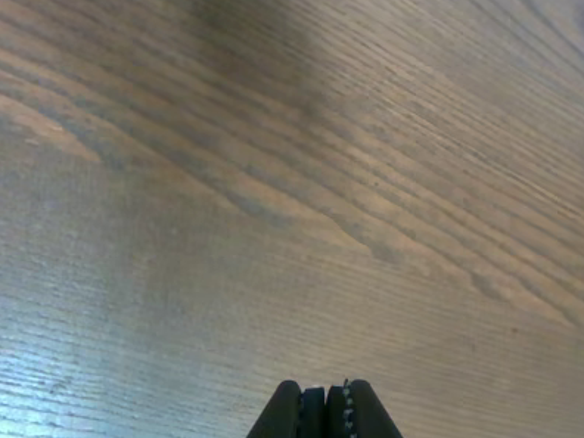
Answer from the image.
**Question:** Could you estimate how far the spot at (415, 397) is from the camera?
a. 45.6 cm b. 29.8 cm c. 19.5 cm d. 69.7 cm
**Answer:** b. 29.8 cm

**Question:** I want to know how far the spot at (499, 205) is from the camera.
a. 7.7 cm b. 12.6 cm c. 33.4 cm d. 20.5 cm
**Answer:** c. 33.4 cm

**Question:** Please tell me the depth of the spot at (313, 298) as seen from the camera.
a. 14.4 cm b. 28.0 cm
**Answer:** b. 28.0 cm

**Question:** From where the camera sits, does the spot at (171, 303) lie nearer than the spot at (488, 413)?
a. No b. Yes
**Answer:** b. Yes

**Question:** Please tell me the depth of the spot at (106, 9) as seen from the camera.
a. 5.3 cm b. 8.9 cm c. 25.5 cm d. 15.1 cm
**Answer:** c. 25.5 cm

